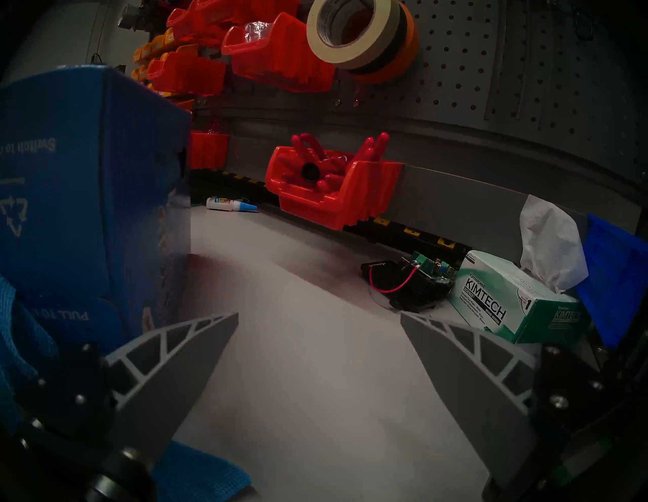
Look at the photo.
- closer to camera (pixel [355, 375] vs pixel [329, 330]): pixel [355, 375]
- Euclidean distance pixel [338, 136] to the tissue box at [509, 308]: 14.0 inches
- depth at the tissue box at [509, 308]: 8.6 inches
- viewer distance to pixel [526, 220]: 9.9 inches
- pixel [427, 335] camera range: 3.5 inches
- pixel [338, 136] distance to camera: 16.4 inches
